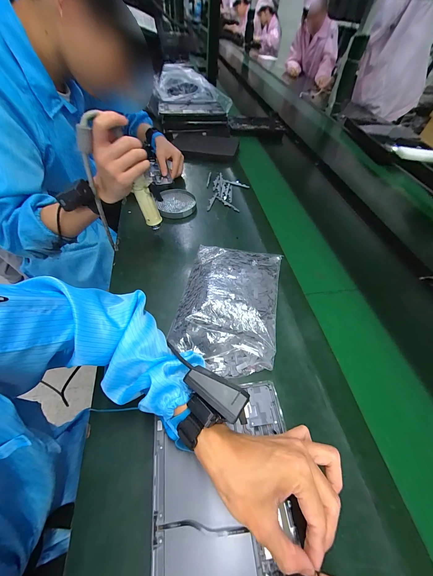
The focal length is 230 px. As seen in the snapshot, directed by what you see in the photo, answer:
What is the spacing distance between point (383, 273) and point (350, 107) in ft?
4.72

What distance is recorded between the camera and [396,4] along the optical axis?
124.8cm

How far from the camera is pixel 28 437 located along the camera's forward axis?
213 mm

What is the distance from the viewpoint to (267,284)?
0.45 metres

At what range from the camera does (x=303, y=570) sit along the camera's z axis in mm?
197

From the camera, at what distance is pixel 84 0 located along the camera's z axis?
347 mm

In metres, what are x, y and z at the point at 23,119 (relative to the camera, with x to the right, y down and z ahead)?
(-0.375, -0.328, 0.441)

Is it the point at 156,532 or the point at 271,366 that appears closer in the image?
the point at 156,532

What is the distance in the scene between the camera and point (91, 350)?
266 millimetres

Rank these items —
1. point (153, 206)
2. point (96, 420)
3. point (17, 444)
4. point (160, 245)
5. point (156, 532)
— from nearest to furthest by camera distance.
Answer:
point (17, 444), point (156, 532), point (96, 420), point (153, 206), point (160, 245)

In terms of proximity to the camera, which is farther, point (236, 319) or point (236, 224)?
point (236, 224)

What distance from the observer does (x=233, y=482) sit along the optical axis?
0.21m

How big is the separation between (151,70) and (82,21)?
0.509 feet

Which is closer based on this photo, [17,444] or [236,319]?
[17,444]

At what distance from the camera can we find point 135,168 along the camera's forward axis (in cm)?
38.4

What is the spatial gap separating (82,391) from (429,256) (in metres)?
1.57

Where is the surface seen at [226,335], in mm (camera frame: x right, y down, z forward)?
(16, 78, 370)

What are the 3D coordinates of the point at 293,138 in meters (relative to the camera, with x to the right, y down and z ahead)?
(0.358, -0.697, 1.057)

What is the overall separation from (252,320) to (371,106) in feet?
6.67

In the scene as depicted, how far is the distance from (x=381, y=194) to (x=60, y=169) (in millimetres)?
1289

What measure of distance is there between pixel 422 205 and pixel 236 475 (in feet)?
3.83

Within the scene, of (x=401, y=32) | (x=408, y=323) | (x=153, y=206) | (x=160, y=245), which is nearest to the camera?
(x=153, y=206)

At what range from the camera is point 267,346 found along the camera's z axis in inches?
15.01
